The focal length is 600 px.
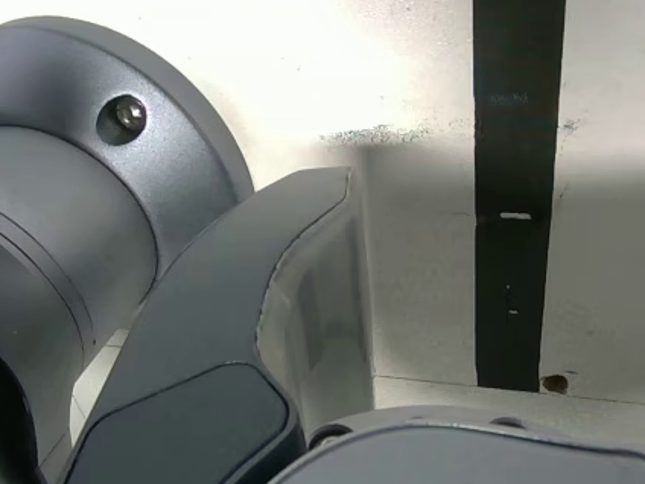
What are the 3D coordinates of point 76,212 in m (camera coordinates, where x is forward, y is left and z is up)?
(0.143, 0.058, 0.007)

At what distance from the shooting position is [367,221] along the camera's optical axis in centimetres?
17.3

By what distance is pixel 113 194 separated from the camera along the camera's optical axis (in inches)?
6.06

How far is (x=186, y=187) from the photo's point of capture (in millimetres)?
162

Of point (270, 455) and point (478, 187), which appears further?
point (478, 187)

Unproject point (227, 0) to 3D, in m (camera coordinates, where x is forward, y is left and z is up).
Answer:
(0.146, 0.023, 0.059)

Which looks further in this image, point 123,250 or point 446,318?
point 446,318

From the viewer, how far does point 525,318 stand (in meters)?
0.18

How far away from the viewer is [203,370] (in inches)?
3.04

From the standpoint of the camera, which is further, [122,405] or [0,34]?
[0,34]

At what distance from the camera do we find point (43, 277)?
131 millimetres

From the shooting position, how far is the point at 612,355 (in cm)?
17.7

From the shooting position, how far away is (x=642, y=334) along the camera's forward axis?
0.556 ft

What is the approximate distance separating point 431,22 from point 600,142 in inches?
1.98

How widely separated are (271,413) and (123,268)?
0.10 m

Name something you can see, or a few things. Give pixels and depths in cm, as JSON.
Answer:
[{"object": "black strip", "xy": [524, 90], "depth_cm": 13.9}]

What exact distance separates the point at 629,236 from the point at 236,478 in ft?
0.42
